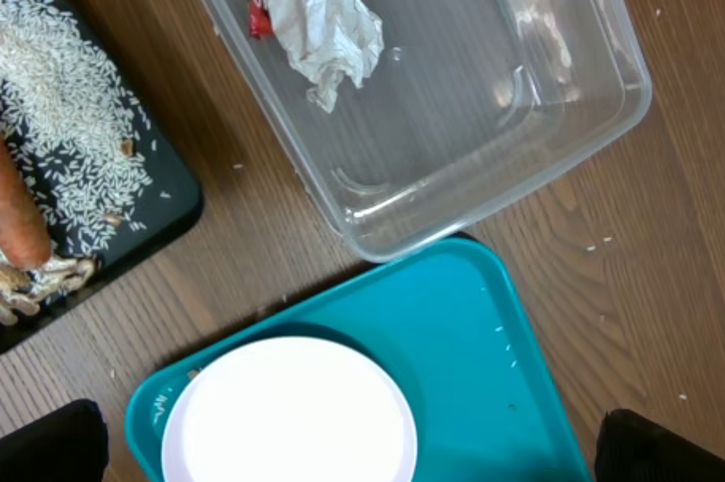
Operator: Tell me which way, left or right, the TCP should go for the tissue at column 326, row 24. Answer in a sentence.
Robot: The tissue at column 326, row 24 lies to the gripper's left.
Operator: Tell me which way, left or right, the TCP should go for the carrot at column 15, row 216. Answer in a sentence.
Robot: The carrot at column 15, row 216 lies to the gripper's left.
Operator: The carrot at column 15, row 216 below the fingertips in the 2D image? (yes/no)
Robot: No.
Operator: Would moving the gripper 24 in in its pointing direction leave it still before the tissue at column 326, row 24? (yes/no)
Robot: No.
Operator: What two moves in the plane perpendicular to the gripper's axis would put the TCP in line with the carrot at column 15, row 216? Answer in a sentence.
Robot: Aligning the claw with the carrot at column 15, row 216 in the gripper's own frame takes 21.1 cm to the left and 5.0 cm down.
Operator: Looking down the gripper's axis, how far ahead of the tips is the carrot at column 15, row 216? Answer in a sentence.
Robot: Along where the gripper points, the separation between its tips and the carrot at column 15, row 216 is 22.3 cm.
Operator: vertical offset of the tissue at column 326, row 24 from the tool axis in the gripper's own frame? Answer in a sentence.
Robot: The up/down move of the end effector in its own frame that lines it up with the tissue at column 326, row 24 is 5.7 cm up.
